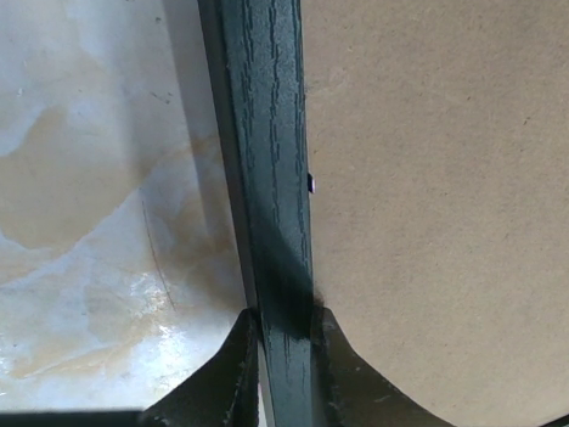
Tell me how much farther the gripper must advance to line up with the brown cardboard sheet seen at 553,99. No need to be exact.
0.03 meters

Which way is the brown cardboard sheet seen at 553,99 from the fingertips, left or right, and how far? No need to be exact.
right: 0.07 meters

